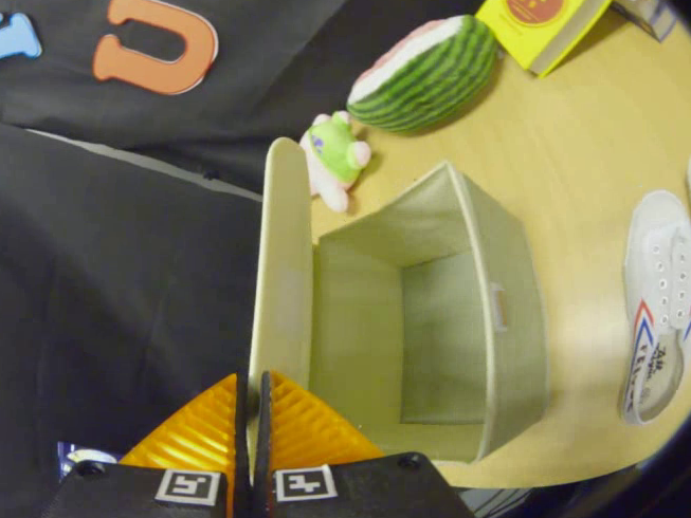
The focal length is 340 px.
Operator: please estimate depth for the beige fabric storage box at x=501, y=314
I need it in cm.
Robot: 24.6 centimeters
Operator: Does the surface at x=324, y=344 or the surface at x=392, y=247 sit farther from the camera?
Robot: the surface at x=392, y=247
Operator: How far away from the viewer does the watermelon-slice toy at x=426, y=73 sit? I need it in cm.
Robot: 41.7 centimeters
